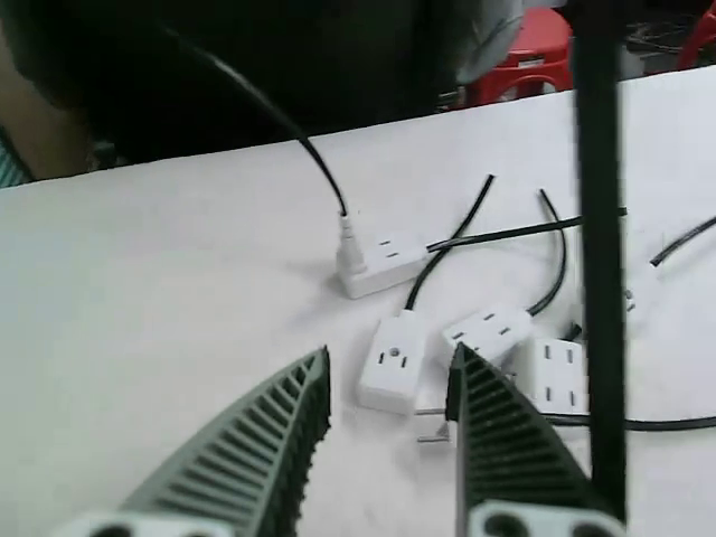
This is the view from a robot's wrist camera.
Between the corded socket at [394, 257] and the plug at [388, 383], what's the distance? 2.9 in
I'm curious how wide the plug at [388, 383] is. 1.1 in
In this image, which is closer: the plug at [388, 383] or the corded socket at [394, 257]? The plug
